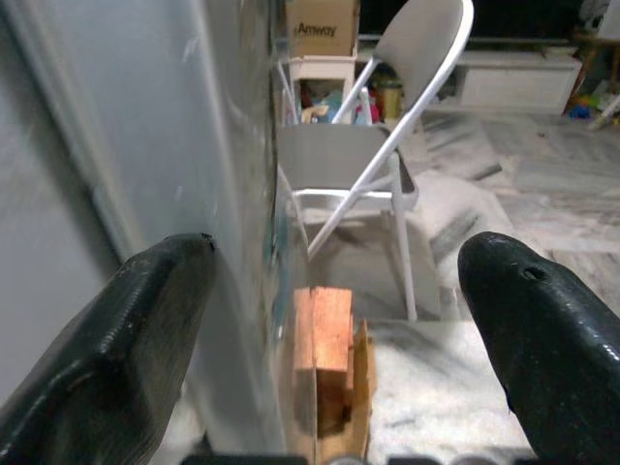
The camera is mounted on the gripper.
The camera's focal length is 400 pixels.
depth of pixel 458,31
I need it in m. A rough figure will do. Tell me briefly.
The distance between the lens and pixel 458,31 is 0.63 m.
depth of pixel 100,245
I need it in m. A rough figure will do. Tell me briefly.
The distance between the lens and pixel 100,245 is 0.10 m.
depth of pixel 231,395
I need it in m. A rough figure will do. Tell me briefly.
The distance between the lens and pixel 231,395 is 0.14 m.
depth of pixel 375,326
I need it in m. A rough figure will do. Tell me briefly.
The distance between the lens and pixel 375,326 is 0.98 m.
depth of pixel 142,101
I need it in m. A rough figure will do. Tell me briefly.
The distance between the lens and pixel 142,101 is 0.08 m.
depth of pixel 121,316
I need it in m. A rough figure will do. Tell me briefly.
The distance between the lens and pixel 121,316 is 0.06 m.
